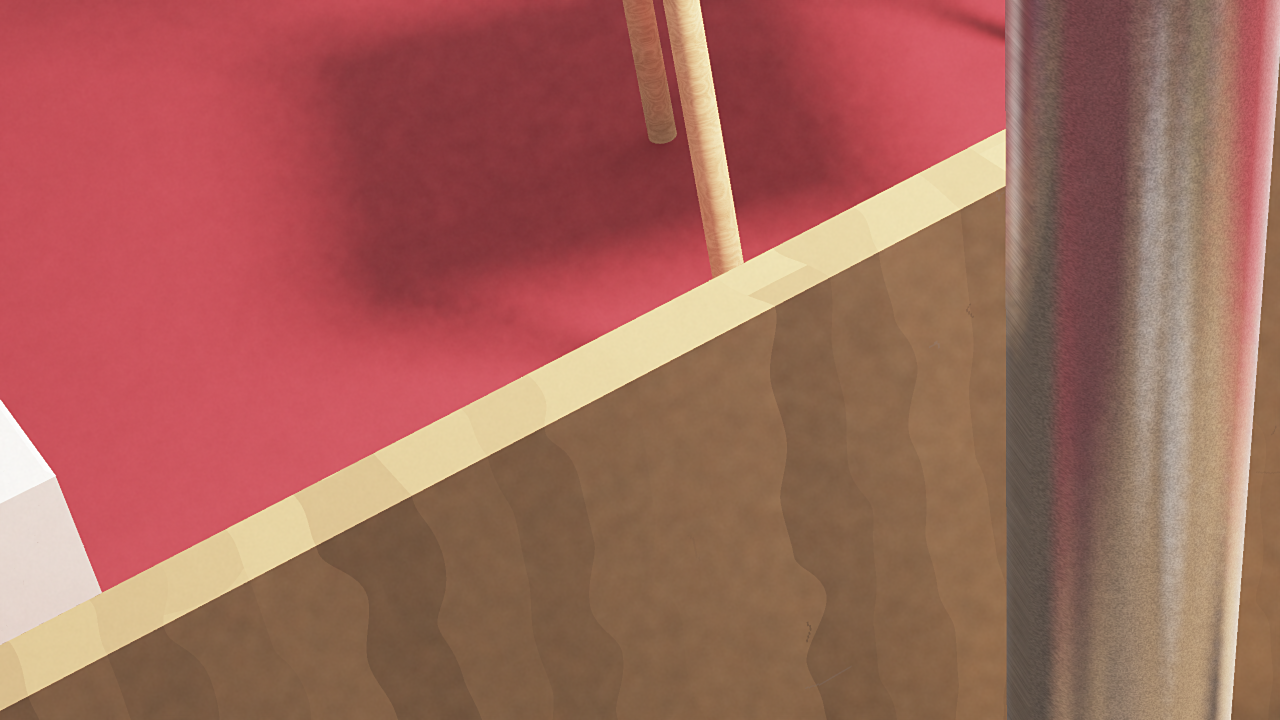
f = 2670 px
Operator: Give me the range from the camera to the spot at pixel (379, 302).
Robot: 97.5 inches
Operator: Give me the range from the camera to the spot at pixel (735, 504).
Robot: 27.0 inches
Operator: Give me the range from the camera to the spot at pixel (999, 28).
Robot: 105.0 inches
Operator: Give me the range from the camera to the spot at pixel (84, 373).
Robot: 97.0 inches
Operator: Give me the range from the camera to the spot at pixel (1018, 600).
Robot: 21.9 inches
